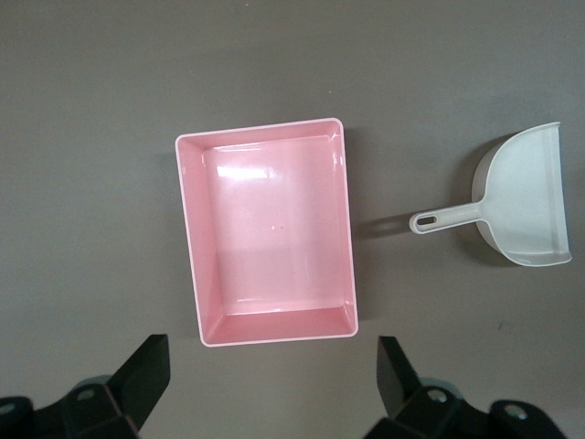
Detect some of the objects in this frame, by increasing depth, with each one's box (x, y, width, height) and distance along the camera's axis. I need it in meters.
white plastic dustpan: [410, 123, 161, 144], 0.601 m
pink plastic tray: [176, 119, 181, 228], 0.614 m

